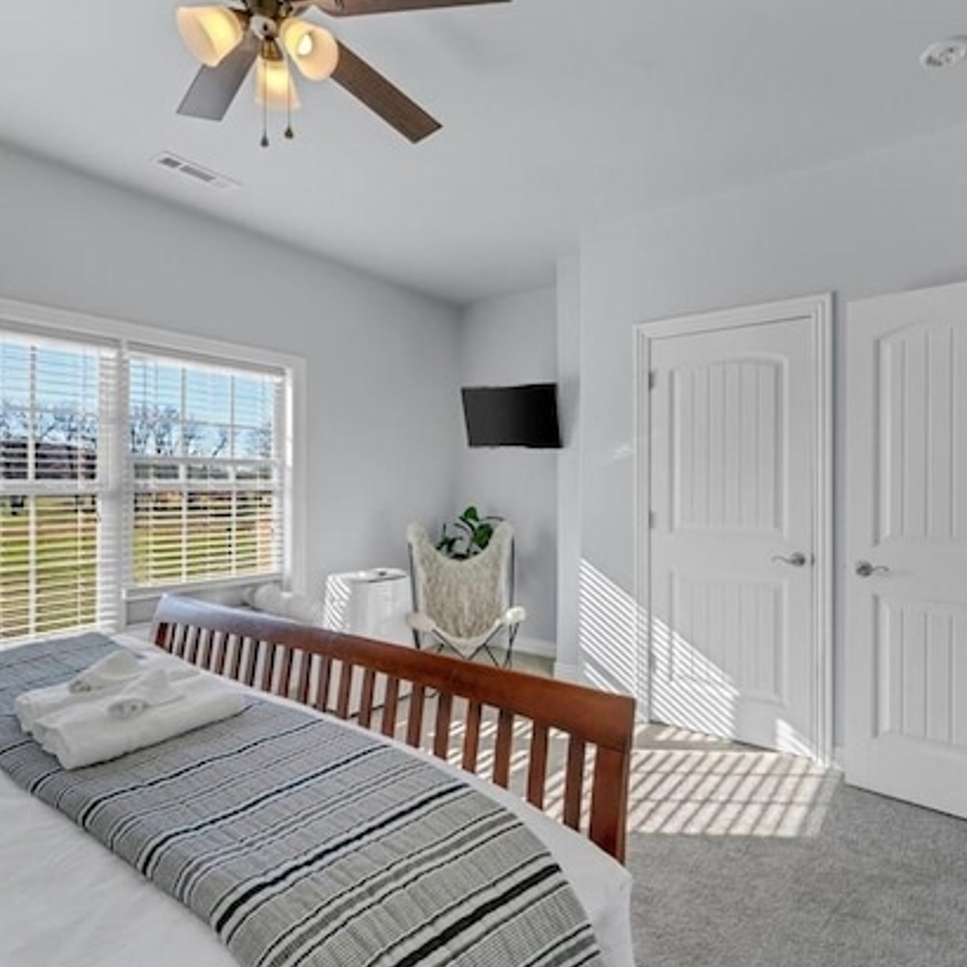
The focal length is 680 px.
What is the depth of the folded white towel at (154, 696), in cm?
148.0
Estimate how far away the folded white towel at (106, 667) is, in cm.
159.8
